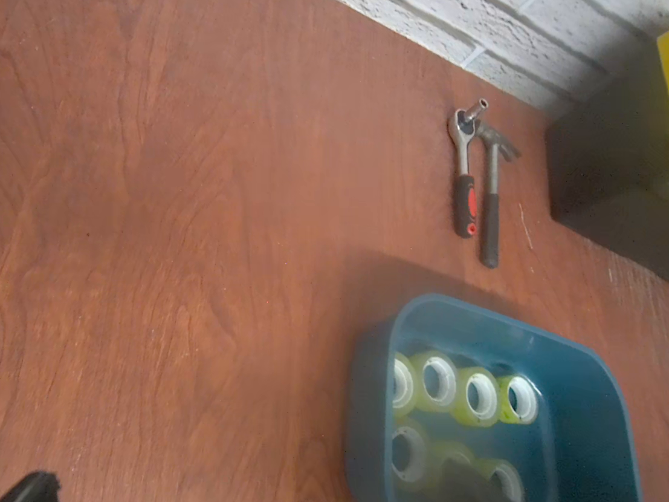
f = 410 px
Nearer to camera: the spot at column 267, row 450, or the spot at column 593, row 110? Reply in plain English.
The spot at column 267, row 450 is closest.
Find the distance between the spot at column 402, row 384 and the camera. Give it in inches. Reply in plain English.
About 14 in from the camera.
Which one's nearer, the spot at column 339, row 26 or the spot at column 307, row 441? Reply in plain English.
The spot at column 307, row 441 is nearer the lens.
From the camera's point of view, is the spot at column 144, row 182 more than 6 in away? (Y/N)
Y
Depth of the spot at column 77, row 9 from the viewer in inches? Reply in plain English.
Its depth is about 12 in.
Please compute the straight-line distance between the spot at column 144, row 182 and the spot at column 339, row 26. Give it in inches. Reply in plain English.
12 in
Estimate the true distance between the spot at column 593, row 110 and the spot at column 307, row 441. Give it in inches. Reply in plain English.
The distance is about 19 in.
